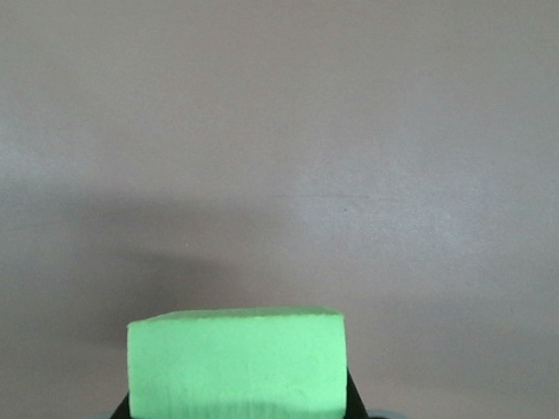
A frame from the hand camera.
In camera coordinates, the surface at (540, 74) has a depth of 34.2 cm.
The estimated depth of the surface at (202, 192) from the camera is 33.1 cm.
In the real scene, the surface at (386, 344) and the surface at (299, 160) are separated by 15.4 cm, point to point.
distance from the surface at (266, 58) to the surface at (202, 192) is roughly 11.1 cm
